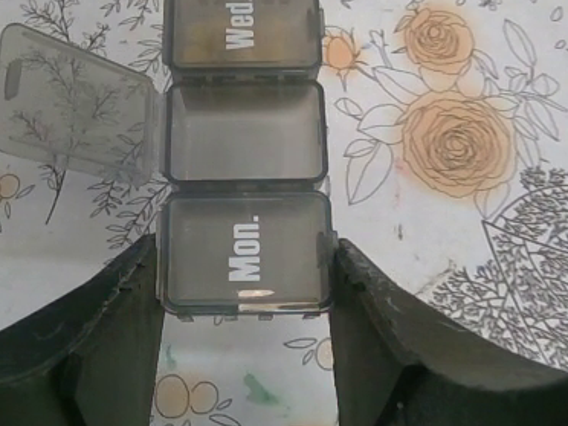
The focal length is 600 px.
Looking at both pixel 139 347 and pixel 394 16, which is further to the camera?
pixel 394 16

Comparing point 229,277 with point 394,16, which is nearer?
point 229,277

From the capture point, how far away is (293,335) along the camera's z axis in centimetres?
19.4

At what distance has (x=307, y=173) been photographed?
0.138m

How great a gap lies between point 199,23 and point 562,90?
0.477ft

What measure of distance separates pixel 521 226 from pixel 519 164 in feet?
0.074

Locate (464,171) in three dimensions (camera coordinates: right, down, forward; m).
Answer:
(0.063, -0.015, 0.211)

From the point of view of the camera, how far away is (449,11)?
0.743 ft

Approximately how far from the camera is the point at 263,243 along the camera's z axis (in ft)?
0.436

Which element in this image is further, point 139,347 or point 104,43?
point 104,43

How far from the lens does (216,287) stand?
0.130m

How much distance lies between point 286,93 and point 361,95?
0.264ft

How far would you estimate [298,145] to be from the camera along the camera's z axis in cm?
13.9

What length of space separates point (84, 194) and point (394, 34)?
128 mm

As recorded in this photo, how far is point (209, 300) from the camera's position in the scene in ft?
0.423

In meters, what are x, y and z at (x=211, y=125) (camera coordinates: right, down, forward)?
(-0.017, -0.020, 0.138)

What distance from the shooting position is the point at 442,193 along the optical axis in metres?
0.208

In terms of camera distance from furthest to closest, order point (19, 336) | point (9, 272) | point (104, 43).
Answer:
point (104, 43), point (9, 272), point (19, 336)

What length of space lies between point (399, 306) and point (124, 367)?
0.047 meters

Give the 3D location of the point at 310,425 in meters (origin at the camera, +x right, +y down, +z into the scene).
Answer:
(0.008, 0.065, 0.188)

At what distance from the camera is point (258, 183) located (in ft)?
0.447

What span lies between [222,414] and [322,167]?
92 millimetres

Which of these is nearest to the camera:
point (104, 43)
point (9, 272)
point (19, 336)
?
point (19, 336)
